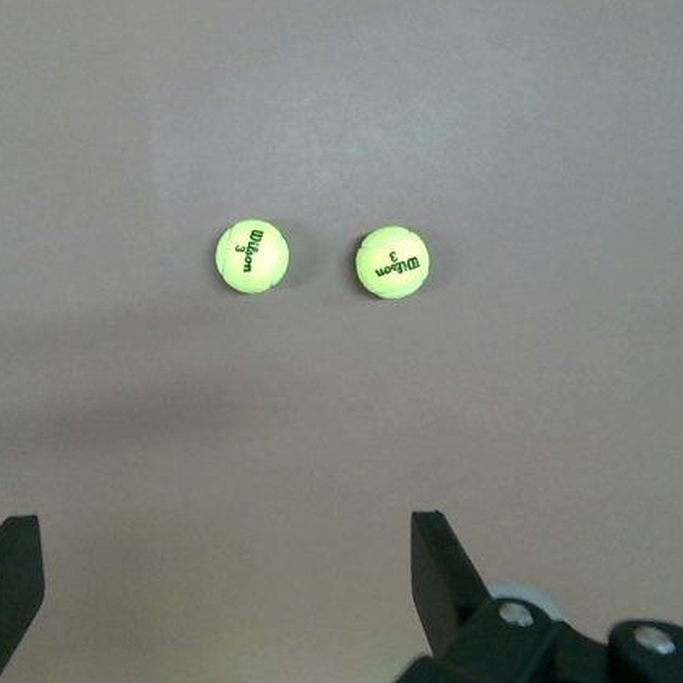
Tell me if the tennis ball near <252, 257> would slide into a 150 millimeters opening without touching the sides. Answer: yep
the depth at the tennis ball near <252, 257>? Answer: 568 millimeters
